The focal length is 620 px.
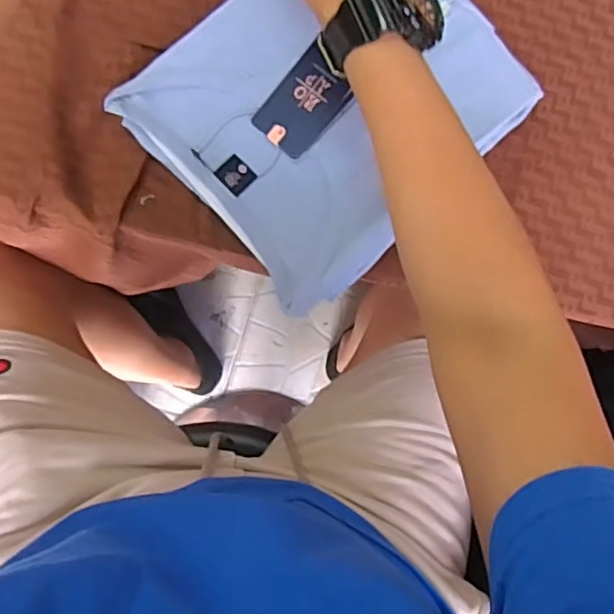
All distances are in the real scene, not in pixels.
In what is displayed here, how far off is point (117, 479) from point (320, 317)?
2.074 ft

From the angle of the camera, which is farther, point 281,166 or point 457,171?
point 281,166

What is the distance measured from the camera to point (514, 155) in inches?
20.15

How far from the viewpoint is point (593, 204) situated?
512 mm

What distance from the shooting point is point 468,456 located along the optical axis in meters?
0.314

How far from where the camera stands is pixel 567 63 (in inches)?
20.67

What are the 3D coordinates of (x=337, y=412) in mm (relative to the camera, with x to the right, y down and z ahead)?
(31, 105, 609)

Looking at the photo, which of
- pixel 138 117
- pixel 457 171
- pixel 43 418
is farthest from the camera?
pixel 43 418

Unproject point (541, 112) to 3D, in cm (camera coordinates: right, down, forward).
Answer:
(20.1, -16.6, 51.9)

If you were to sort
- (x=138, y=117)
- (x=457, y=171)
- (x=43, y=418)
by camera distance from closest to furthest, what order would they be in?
(x=457, y=171)
(x=138, y=117)
(x=43, y=418)

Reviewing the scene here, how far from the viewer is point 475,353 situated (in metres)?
0.320

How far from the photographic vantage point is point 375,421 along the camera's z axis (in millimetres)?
580

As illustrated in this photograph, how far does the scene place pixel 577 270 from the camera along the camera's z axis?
50.6 cm

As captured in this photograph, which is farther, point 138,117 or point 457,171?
point 138,117

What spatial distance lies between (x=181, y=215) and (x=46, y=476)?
237mm

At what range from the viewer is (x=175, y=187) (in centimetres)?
50.1

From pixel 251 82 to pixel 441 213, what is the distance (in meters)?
0.216

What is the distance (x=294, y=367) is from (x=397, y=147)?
782 millimetres

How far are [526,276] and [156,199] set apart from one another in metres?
0.305

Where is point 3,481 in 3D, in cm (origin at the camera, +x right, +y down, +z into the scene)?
(-24.7, 14.4, 53.4)

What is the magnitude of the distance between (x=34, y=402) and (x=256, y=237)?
261 mm

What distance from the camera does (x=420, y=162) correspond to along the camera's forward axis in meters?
0.355

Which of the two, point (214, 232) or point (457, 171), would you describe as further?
point (214, 232)
